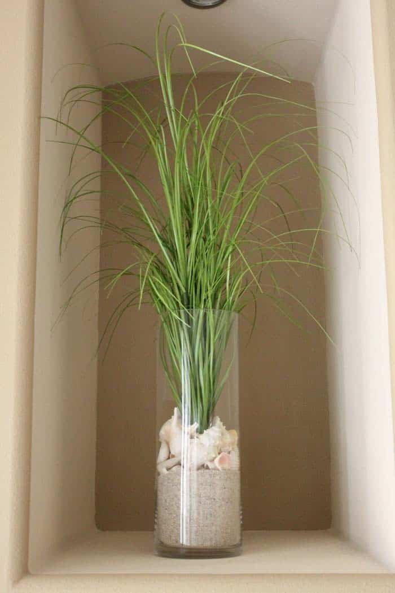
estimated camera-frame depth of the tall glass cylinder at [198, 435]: 179cm
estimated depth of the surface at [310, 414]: 214cm
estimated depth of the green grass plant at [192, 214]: 189cm
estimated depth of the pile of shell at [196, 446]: 178cm
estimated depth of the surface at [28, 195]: 170cm
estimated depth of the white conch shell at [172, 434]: 181cm
